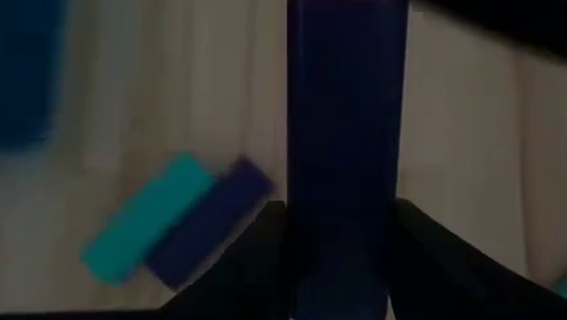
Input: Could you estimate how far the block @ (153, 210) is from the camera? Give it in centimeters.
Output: The estimated depth of the block @ (153, 210) from the camera is 22.1cm.
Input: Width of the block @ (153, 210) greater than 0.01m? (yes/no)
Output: yes
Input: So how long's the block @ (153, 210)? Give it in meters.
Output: The span of the block @ (153, 210) along its longest direction is 0.078m.
